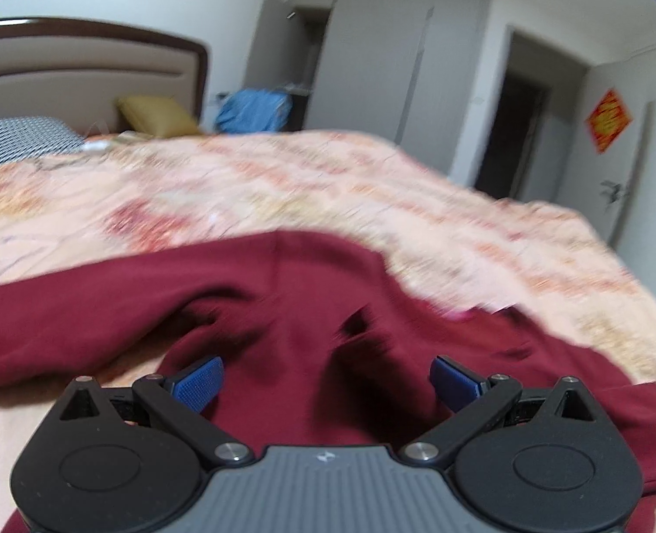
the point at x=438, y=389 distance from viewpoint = 12 cm
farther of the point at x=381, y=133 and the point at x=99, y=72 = the point at x=381, y=133
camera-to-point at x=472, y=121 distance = 227 cm
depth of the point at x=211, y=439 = 6 cm
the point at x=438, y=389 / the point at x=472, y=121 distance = 272 cm
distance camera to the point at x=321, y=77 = 247 cm
